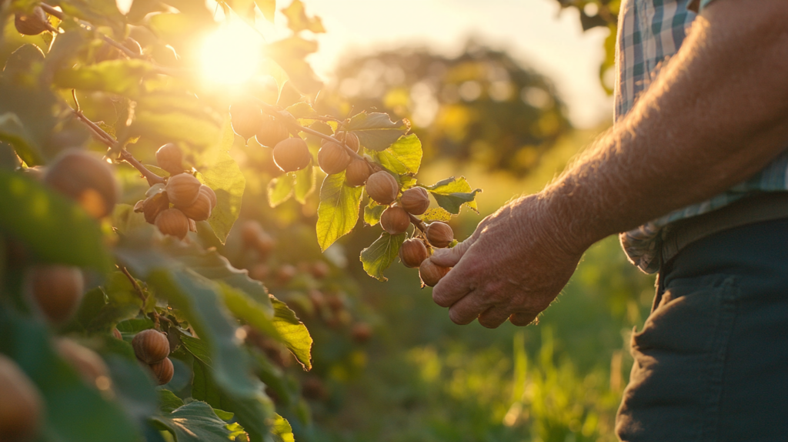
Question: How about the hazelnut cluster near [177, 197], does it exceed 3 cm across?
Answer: Yes

